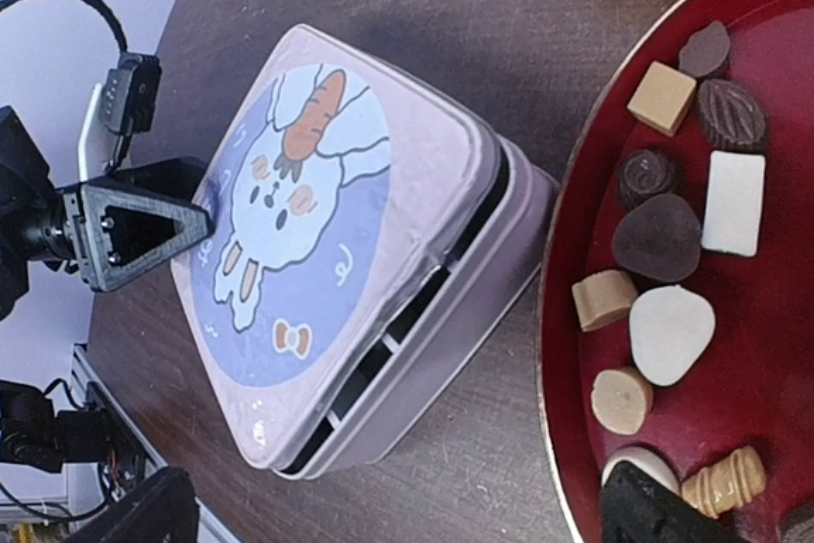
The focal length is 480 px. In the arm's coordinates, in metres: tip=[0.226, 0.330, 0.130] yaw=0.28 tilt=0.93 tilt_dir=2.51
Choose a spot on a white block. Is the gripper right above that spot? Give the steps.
White block: pixel (731, 224)
Where the gripper would land: (555, 439)
Offset right in the picture ~ 0.073 m
Offset up in the picture ~ 0.070 m
Picture right, in the arm's axes = (cos(yaw), sin(yaw)) = (cos(0.28), sin(0.28)) = (0.961, 0.276)
Picture up, in the arm's axes = (-sin(yaw), cos(yaw)) = (-0.276, 0.961)
Move = offset right * picture right + offset up * picture up = 0.073 * (0.961, 0.276) + 0.070 * (-0.276, 0.961) = (0.051, 0.087) m
New position = tip + move = (0.226, 0.330) + (0.051, 0.087) = (0.277, 0.417) m
Distance to move = sqrt(0.051**2 + 0.087**2) = 0.101 m
Lined up (within 0.02 m)? 0.101 >= 0.02, so no
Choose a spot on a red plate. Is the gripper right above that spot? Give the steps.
Red plate: pixel (759, 388)
Where the gripper would land: (555, 439)
Offset right in the picture ~ 0.077 m
Offset up in the picture ~ 0.011 m
Picture right, in the arm's axes = (cos(yaw), sin(yaw)) = (cos(0.28), sin(0.28)) = (0.961, 0.276)
Picture up, in the arm's axes = (-sin(yaw), cos(yaw)) = (-0.276, 0.961)
Move = offset right * picture right + offset up * picture up = 0.077 * (0.961, 0.276) + 0.011 * (-0.276, 0.961) = (0.071, 0.032) m
New position = tip + move = (0.226, 0.330) + (0.071, 0.032) = (0.297, 0.362) m
Distance to move = sqrt(0.071**2 + 0.032**2) = 0.078 m
Lined up (within 0.02 m)? 0.078 >= 0.02, so no
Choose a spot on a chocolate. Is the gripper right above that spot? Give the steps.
Chocolate: pixel (735, 123)
Where the gripper would land: (555, 439)
Offset right in the picture ~ 0.085 m
Offset up in the picture ~ 0.108 m
Picture right, in the arm's axes = (cos(yaw), sin(yaw)) = (cos(0.28), sin(0.28)) = (0.961, 0.276)
Picture up, in the arm's axes = (-sin(yaw), cos(yaw)) = (-0.276, 0.961)
Move = offset right * picture right + offset up * picture up = 0.085 * (0.961, 0.276) + 0.108 * (-0.276, 0.961) = (0.052, 0.127) m
New position = tip + move = (0.226, 0.330) + (0.052, 0.127) = (0.278, 0.457) m
Distance to move = sqrt(0.052**2 + 0.127**2) = 0.137 m
Lined up (within 0.02 m)? 0.137 >= 0.02, so no
